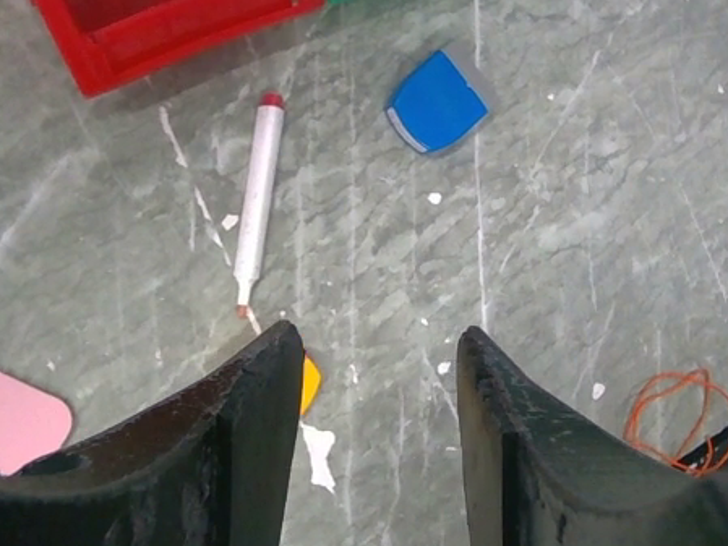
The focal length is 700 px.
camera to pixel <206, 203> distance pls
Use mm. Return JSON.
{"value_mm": 351}
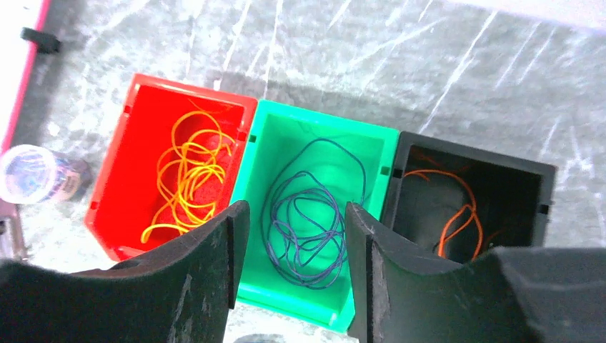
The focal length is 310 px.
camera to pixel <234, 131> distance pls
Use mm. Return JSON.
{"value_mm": 329}
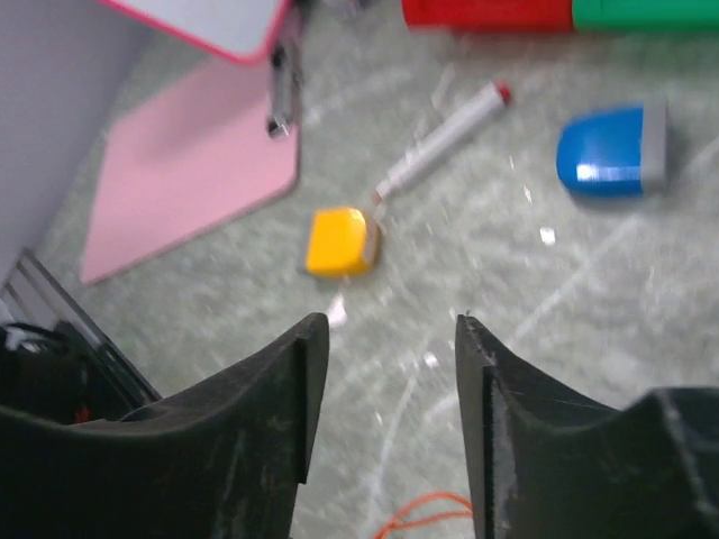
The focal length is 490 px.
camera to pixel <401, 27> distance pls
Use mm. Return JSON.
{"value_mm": 378}
